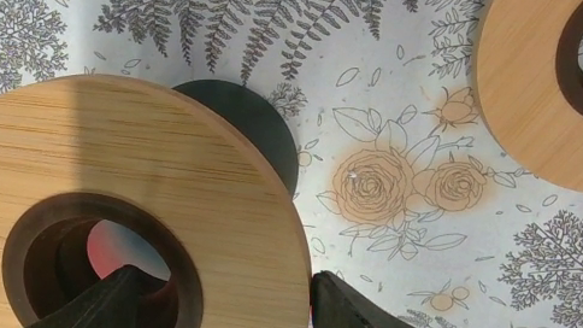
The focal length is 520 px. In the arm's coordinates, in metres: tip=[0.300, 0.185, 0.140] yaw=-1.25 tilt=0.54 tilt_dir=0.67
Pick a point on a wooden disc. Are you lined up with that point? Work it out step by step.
Wooden disc: pixel (101, 134)
Going straight down, the gripper lands at: (222, 282)
Gap right in the picture ≈ -0.029 m
Gap up in the picture ≈ 0.043 m
Picture right, in the arm's axes = (cos(yaw), sin(yaw)) = (cos(-1.25), sin(-1.25)) = (0.315, -0.949)
Picture up, in the arm's axes = (-sin(yaw), cos(yaw)) = (0.949, 0.315)
Move = gap right × picture right + gap up × picture up = -0.029 × (0.315, -0.949) + 0.043 × (0.949, 0.315) = (0.032, 0.041) m
New position = tip + move = (0.300, 0.185) + (0.032, 0.041) = (0.332, 0.226) m
Length of the move = √(0.032² + 0.041²) = 0.052 m
Lined up (within 0.02 m)? 0.052 ≥ 0.02, so no
